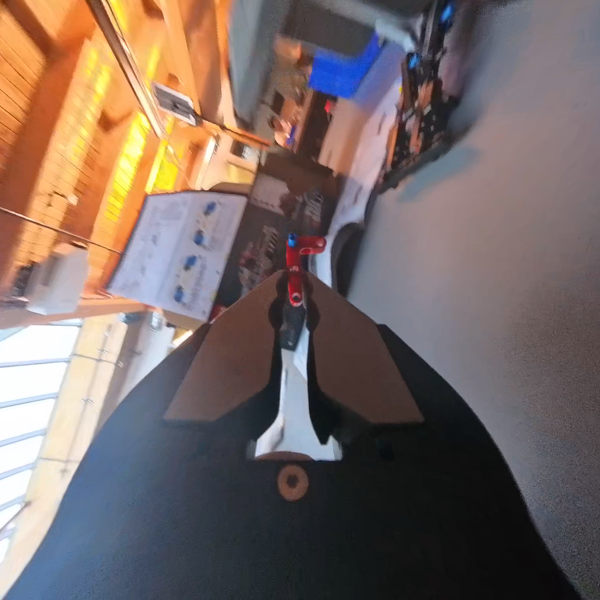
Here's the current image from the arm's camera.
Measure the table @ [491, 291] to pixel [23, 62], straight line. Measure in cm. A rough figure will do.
432 centimeters
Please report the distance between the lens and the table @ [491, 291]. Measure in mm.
122 millimeters
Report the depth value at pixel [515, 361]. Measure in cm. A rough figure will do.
10 centimeters
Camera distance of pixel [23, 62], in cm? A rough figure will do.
250 centimeters
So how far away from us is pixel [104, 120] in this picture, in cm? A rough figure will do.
380 centimeters
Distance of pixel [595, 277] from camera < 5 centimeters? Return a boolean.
false
